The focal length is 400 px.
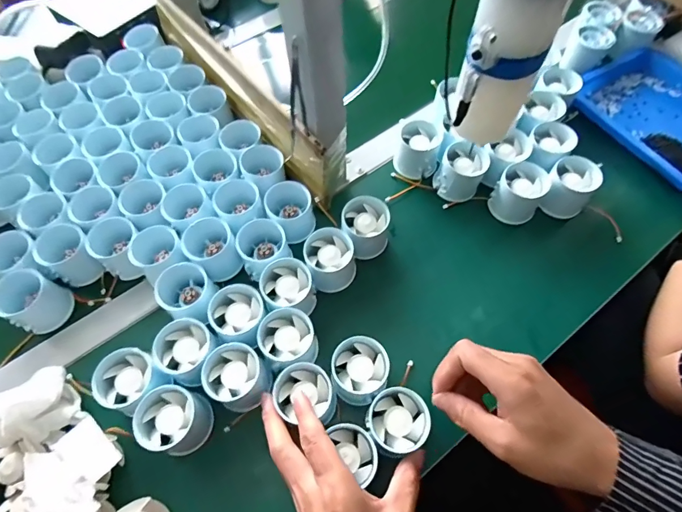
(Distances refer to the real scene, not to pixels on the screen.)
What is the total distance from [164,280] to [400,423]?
0.27 metres

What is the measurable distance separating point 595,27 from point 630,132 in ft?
0.60

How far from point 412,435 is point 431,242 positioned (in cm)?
22.6

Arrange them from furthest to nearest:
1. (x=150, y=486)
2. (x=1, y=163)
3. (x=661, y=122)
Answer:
1. (x=661, y=122)
2. (x=1, y=163)
3. (x=150, y=486)

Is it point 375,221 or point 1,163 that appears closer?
point 375,221

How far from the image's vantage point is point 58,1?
27.81 inches

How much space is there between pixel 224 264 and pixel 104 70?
370 millimetres

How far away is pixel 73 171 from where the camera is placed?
491mm

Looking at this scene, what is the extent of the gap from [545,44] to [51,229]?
0.51m

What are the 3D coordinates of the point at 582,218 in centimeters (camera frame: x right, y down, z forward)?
(29.7, -4.6, 49.8)

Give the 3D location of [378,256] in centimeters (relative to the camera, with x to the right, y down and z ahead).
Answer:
(4.3, 0.1, 47.1)

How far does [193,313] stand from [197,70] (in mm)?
373

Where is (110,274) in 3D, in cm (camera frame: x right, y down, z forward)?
(-26.8, 2.2, 47.1)

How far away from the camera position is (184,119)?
1.716ft

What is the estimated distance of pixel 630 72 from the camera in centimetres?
61.9

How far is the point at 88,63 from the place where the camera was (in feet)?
1.89

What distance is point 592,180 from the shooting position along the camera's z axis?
46.6cm

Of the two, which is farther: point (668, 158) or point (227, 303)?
point (668, 158)

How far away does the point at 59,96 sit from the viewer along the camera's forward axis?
1.816ft

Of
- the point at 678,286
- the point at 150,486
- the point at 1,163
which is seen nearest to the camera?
the point at 150,486

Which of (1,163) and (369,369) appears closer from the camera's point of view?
(369,369)

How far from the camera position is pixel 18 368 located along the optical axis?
16.35 inches

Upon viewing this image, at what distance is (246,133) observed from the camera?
1.704 ft
